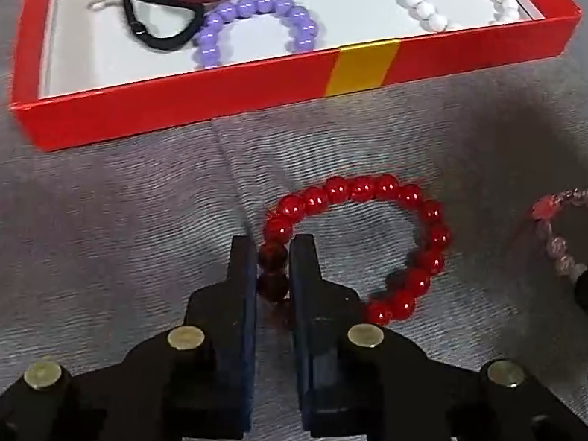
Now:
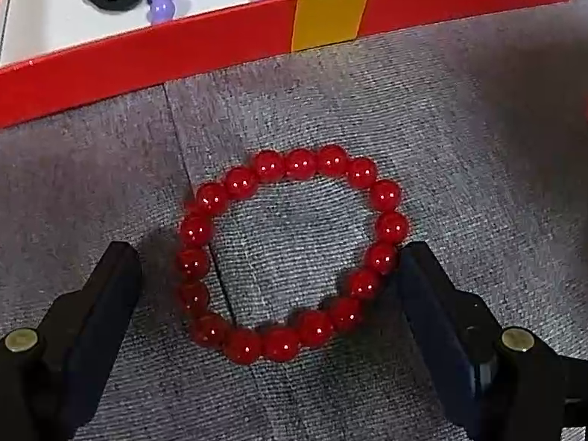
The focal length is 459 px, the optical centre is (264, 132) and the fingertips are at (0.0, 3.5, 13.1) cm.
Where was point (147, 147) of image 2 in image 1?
[200, 176]
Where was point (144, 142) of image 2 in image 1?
[198, 172]
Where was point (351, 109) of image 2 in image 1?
[378, 148]
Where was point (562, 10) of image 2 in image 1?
[553, 65]
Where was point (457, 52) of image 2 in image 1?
[465, 101]
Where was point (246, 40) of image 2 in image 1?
[288, 86]
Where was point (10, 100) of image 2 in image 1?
[66, 126]
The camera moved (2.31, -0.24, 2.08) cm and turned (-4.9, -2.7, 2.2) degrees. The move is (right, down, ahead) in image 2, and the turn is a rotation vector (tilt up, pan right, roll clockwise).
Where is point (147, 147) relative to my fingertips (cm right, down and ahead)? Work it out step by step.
In image 1: (200, 176)
Lens distortion: small
Without the rotation = (200, 176) rotated by (4.9, 2.7, -2.2) degrees = (223, 138)
Shift in x = 223 - 147 = 76 px
Pixels from centre = 223 - 264 = -41 px
Depth = (focal length * move right - pixels from centre * move ahead) / shift = (459 * 2.31 - (-41) * 2.08) / 76 = (1060.29 - (-85.28)) / 76 = 1145.57 / 76 = 15.1 cm
Right of the camera = (x - centre x) * depth / focal length = (147 - 264) * 15.1 / 459 = -3.8 cm
Down from the camera = (y - centre y) * depth / focal length = (147 - 132) * 15.1 / 459 = 0.5 cm
From the fingertips = (right, down, depth) - fingertips = (-3.8, 0.5, 15.1) - (0.0, 3.5, 13.1) = (-3.8, -3.0, 2.0) cm
Would closing now pinch that exact spot? no
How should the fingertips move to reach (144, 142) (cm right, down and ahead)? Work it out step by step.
In image 1: (198, 172)
Lens distortion: small
Without the rotation = (198, 172) rotated by (4.9, 2.7, -2.2) degrees = (221, 135)
Shift in x = 221 - 144 = 77 px
Pixels from centre = 221 - 264 = -43 px
Depth = (focal length * move right - pixels from centre * move ahead) / shift = (459 * 2.31 - (-43) * 2.08) / 77 = (1060.29 - (-89.44)) / 77 = 1149.73 / 77 = 14.9 cm
Right of the camera = (x - centre x) * depth / focal length = (144 - 264) * 14.9 / 459 = -3.9 cm
Down from the camera = (y - centre y) * depth / focal length = (142 - 132) * 14.9 / 459 = 0.3 cm
From the fingertips = (right, down, depth) - fingertips = (-3.9, 0.3, 14.9) - (0.0, 3.5, 13.1) = (-3.9, -3.2, 1.8) cm
Would closing now pinch that exact spot? no
